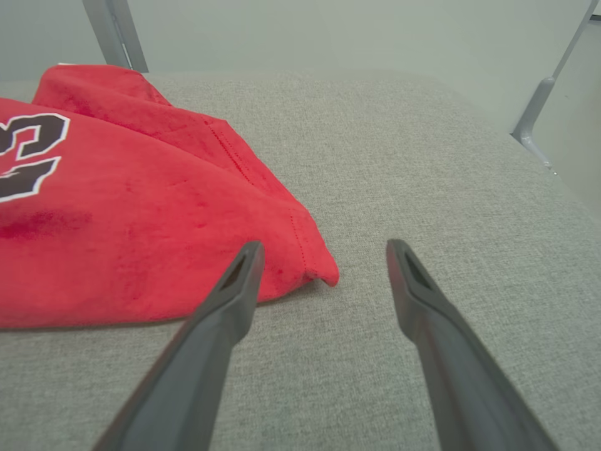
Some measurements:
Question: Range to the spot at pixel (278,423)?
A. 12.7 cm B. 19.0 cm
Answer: A

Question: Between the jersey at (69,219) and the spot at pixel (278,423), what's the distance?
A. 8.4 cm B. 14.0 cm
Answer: B

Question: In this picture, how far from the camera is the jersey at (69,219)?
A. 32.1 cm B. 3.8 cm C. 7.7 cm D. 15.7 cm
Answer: D

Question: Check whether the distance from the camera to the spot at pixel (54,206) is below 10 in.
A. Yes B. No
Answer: A

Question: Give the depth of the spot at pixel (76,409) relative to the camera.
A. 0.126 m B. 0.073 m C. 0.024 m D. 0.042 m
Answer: A

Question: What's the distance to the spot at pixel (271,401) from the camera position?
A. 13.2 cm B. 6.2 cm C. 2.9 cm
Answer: A

